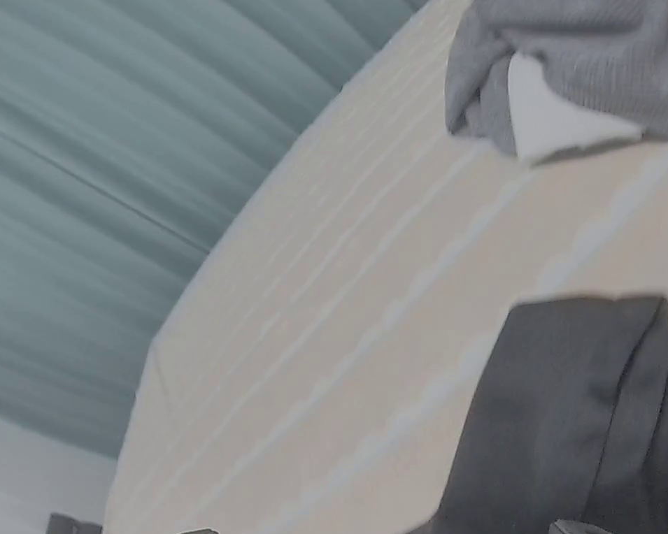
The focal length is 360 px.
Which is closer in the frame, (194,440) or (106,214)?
(194,440)

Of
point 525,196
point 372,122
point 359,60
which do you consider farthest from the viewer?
point 359,60

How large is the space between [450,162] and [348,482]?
0.27 m

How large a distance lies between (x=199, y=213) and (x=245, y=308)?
98.4 centimetres

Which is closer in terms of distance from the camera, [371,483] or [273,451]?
[371,483]

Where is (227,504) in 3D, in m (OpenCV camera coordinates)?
(-0.102, 0.208, 0.275)

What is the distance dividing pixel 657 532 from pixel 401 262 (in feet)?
0.76

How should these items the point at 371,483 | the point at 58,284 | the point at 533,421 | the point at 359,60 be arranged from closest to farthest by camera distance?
the point at 533,421, the point at 371,483, the point at 359,60, the point at 58,284

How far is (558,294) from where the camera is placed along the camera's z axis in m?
0.15

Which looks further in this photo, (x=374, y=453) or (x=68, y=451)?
(x=68, y=451)

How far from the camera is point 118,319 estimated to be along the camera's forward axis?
152.6cm

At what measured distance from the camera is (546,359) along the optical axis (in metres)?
0.14

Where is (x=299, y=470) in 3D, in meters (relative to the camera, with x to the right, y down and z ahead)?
(-0.027, 0.140, 0.227)

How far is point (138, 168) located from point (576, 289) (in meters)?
1.44

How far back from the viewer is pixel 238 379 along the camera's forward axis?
400 millimetres

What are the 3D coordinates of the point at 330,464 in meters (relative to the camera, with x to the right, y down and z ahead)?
(-0.004, 0.124, 0.207)

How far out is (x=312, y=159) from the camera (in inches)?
28.72

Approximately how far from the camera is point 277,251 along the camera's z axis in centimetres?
55.3

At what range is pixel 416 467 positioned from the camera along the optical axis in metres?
0.16

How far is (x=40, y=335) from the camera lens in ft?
4.87

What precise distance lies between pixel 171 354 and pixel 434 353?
807mm

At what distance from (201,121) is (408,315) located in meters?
1.25

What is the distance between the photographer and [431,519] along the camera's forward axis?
13.1cm
